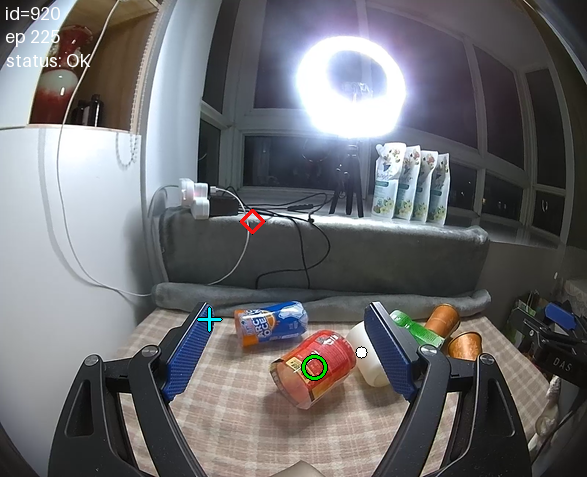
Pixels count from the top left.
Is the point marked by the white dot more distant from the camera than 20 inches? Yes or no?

no

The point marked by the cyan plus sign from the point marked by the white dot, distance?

10.6 inches

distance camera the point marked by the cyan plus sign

4.3 inches

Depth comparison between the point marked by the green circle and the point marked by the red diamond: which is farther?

the point marked by the red diamond

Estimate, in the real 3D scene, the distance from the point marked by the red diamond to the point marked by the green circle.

11.9 inches

